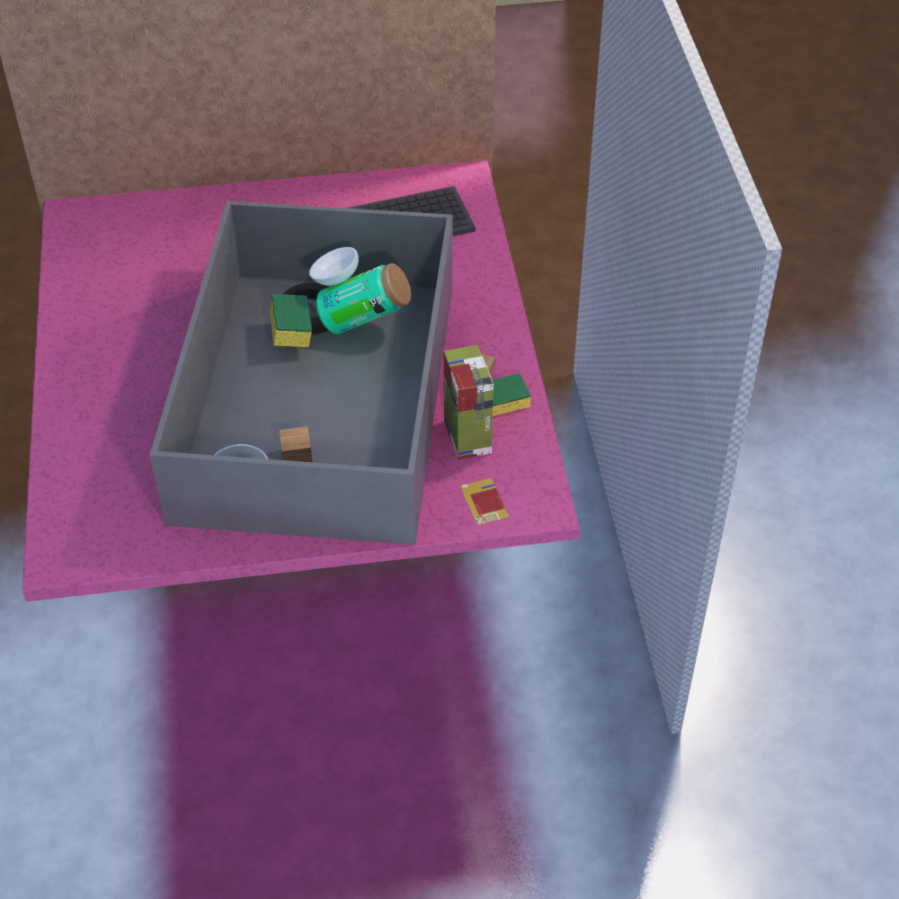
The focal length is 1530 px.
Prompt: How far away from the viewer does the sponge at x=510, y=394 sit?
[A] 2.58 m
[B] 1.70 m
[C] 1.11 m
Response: A

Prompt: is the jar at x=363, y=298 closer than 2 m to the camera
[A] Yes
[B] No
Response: B

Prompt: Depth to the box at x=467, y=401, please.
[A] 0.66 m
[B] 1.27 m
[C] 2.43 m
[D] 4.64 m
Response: C

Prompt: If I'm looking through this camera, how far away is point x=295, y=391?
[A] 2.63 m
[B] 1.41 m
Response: A

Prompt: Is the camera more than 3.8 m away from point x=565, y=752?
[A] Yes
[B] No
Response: B

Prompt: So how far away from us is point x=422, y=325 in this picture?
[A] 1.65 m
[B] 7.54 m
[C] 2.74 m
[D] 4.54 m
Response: C

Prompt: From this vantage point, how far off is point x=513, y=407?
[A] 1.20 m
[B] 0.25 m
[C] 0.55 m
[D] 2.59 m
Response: D

